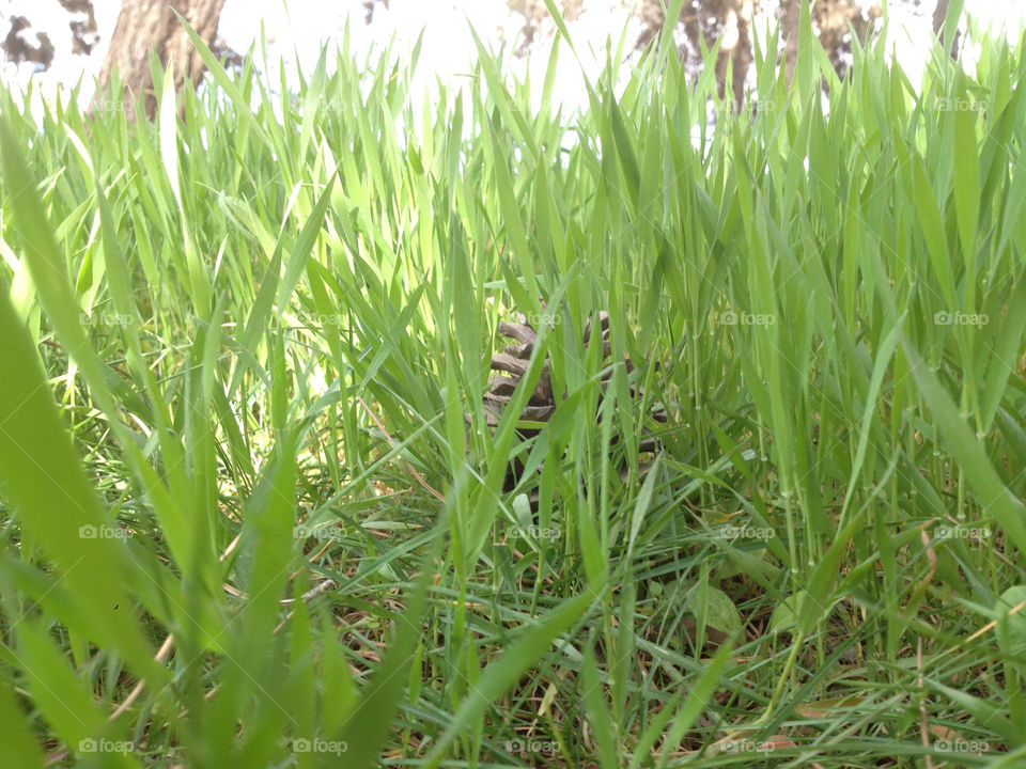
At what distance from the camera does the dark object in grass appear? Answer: 18.1 inches.
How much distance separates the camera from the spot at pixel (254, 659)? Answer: 9.0 inches.
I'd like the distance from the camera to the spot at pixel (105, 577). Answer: 8.4 inches.
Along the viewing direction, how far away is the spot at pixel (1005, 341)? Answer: 12.0 inches.
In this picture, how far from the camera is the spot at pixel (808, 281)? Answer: 12.8 inches.
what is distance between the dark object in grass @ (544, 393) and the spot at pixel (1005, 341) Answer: 7.9 inches.
